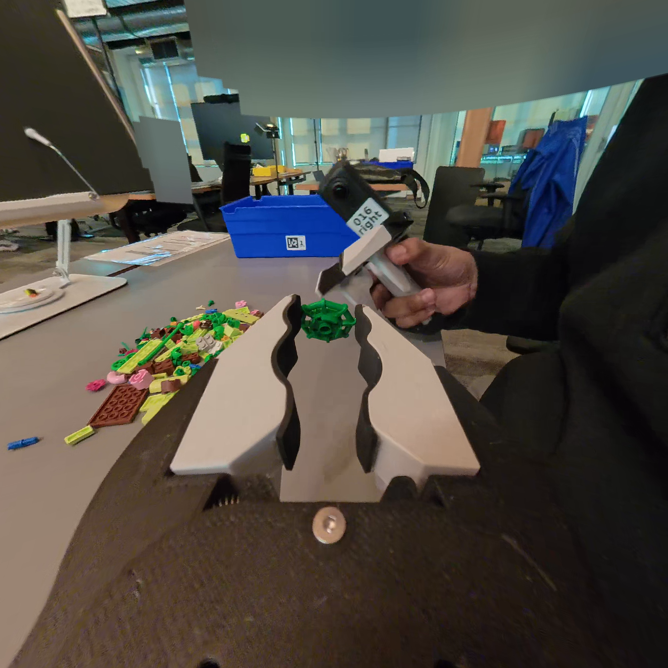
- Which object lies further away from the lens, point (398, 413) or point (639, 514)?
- That's point (639, 514).
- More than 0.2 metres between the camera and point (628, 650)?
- No
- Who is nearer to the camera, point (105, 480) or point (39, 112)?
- Point (105, 480), I think.
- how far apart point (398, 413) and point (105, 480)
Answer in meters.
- I get 0.072 metres.
